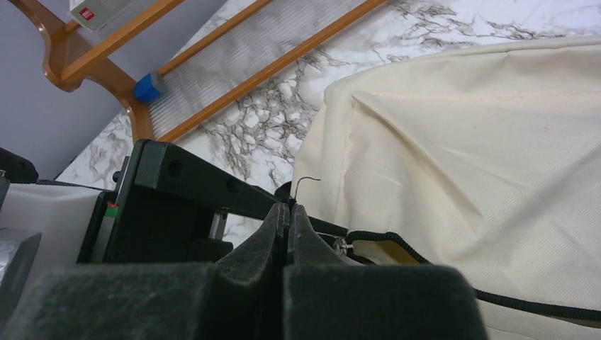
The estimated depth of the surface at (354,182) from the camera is 24 cm.
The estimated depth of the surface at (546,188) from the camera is 20 cm.
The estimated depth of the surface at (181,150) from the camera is 14 cm.
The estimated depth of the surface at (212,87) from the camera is 51 cm.
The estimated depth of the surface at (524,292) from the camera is 19 cm.
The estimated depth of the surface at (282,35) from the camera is 50 cm.
